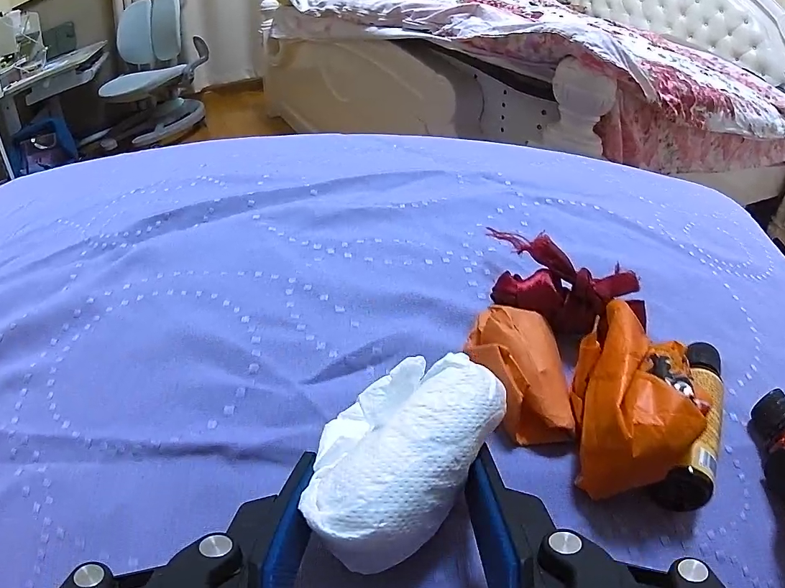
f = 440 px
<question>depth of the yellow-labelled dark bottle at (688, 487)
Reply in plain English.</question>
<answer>Close to 113 millimeters.</answer>
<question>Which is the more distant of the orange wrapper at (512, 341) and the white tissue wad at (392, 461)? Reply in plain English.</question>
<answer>My answer is the orange wrapper.</answer>
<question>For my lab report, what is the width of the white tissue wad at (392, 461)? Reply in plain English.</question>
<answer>I'd put it at 36 millimeters.</answer>
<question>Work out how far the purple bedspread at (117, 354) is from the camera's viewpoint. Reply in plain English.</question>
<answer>Around 162 millimeters.</answer>
